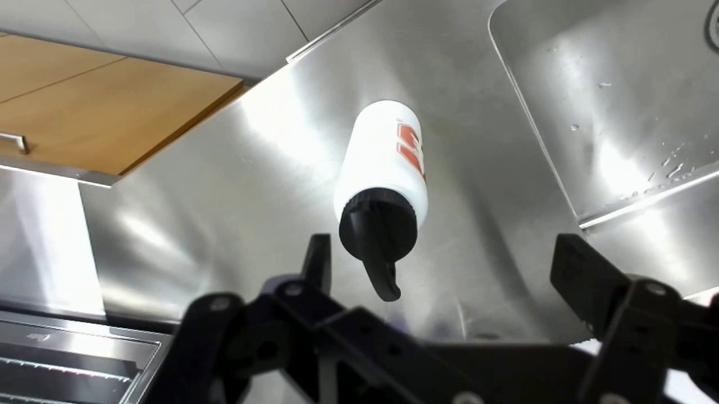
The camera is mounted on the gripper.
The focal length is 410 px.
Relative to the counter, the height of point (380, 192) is 23.1 cm.
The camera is 52.7 cm above the counter.
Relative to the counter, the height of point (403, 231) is 24.7 cm.
